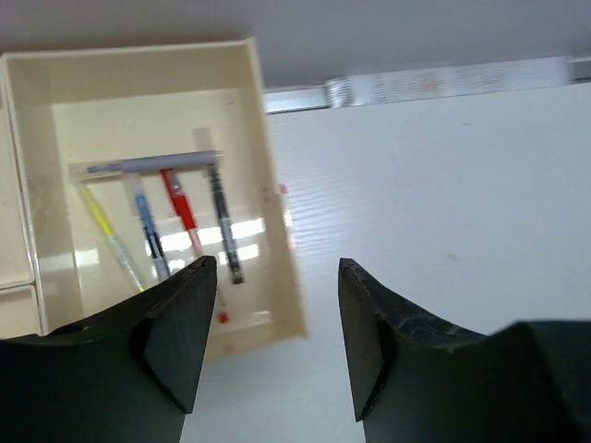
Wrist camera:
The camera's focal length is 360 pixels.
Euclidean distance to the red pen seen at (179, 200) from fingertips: 18 cm
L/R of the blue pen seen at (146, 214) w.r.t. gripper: Left
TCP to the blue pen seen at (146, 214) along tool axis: 12 cm
